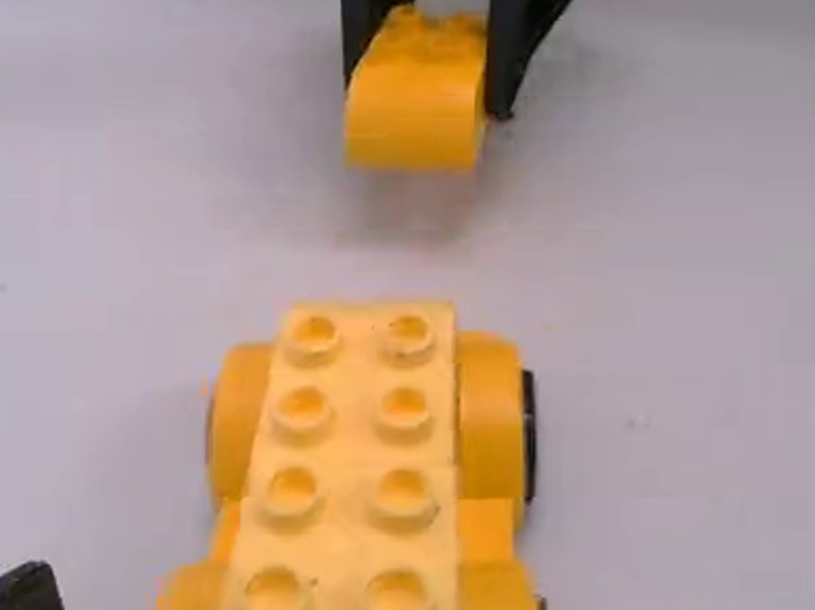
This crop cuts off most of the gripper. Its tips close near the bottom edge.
Input: For the gripper to line up with the yellow block at <414, 118>, what vertical move in the end effector's frame is needed?
Output: up: 0.026m
Input: In image terms, is the yellow block at <414, 118> left of the end effector? Yes or no?
Output: yes
Input: distance from camera to the yellow block at <414, 118>?
Output: about 0.197m
